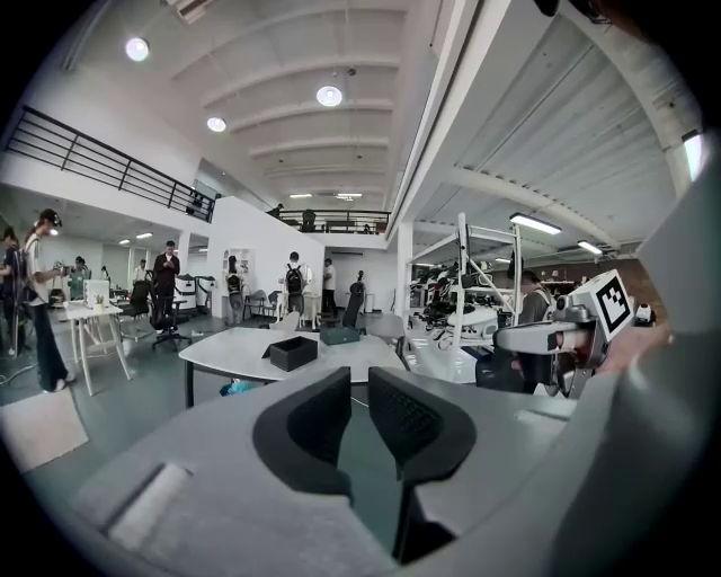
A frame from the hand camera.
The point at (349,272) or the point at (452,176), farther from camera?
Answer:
The point at (349,272)
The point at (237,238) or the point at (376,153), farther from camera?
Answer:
The point at (376,153)
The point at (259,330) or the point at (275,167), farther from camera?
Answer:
The point at (275,167)
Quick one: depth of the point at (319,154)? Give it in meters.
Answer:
~5.48 m
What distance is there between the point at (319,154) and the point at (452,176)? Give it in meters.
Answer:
~5.87 m
